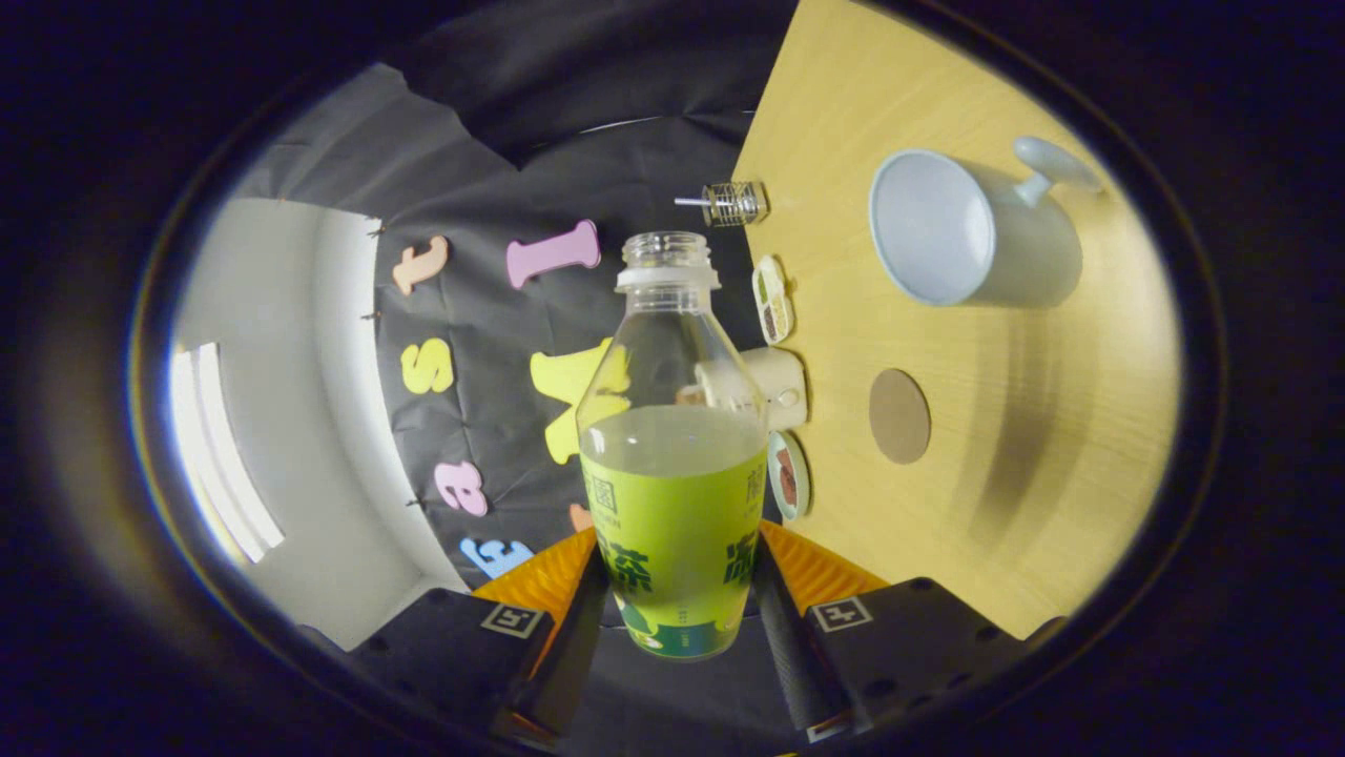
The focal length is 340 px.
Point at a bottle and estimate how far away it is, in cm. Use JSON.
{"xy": [669, 413], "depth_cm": 8.8}
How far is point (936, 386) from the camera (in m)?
0.22
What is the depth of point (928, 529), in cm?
22.2
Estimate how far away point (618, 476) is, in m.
0.09
